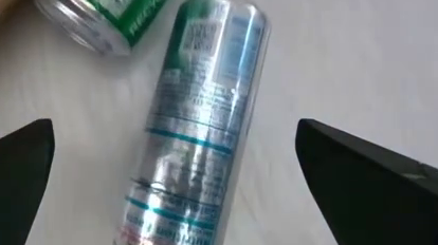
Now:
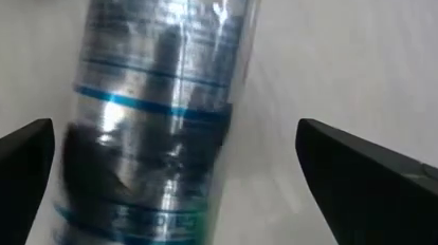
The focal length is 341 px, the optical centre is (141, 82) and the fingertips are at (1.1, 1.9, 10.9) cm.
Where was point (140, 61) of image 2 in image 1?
[189, 116]
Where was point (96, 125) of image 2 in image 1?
[161, 150]
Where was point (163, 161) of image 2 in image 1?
[199, 175]
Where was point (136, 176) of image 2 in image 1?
[184, 183]
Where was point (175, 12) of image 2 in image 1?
[211, 91]
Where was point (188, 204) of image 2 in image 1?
[213, 201]
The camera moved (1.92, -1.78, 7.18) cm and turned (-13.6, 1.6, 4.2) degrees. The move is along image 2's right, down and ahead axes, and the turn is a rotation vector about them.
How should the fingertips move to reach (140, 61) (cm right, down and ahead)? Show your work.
Match in image 1: (189, 116)
Lens distortion: small
Corrected for the turn = (189, 116) rotated by (13.6, -1.6, -4.2) degrees = (179, 31)
Disparity in x = 179 - 140 = 39 px
Pixels from centre = 179 - 141 = 38 px
Depth = (focal length * move right - pixels from centre * move ahead) / disparity = (341 * 1.92 - 38 * 7.18) / 39 = (654.72 - 272.84) / 39 = 381.88 / 39 = 9.8 cm
Right of the camera = (x - centre x) * depth / focal length = (140 - 141) * 9.8 / 341 = 0.0 cm
Down from the camera = (y - centre y) * depth / focal length = (61 - 82) * 9.8 / 341 = -0.6 cm
Offset = (right, down, depth) - fingertips = (0.0, -0.6, 9.8) - (1.1, 1.9, 10.9) = (-1.1, -2.5, -1.1) cm
Between the fingers? no
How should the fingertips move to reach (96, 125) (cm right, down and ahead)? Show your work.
Match in image 1: (161, 150)
Lens distortion: small
Corrected for the turn = (161, 150) rotated by (13.6, -1.6, -4.2) degrees = (153, 67)
Disparity in y = 67 - 125 = -58 px
Pixels from centre = 67 - 82 = -15 px
Depth = (focal length * move down - pixels from centre * move ahead) / disparity = (341 * (-1.78) - (-15) * 7.18) / (-58) = (-606.98 - (-107.7)) / (-58) = -499.28 / (-58) = 8.6 cm
Right of the camera = (x - centre x) * depth / focal length = (96 - 141) * 8.6 / 341 = -1.1 cm
Down from the camera = (y - centre y) * depth / focal length = (125 - 82) * 8.6 / 341 = 1.1 cm
Offset = (right, down, depth) - fingertips = (-1.1, 1.1, 8.6) - (1.1, 1.9, 10.9) = (-2.2, -0.8, -2.3) cm
Between the fingers? maybe
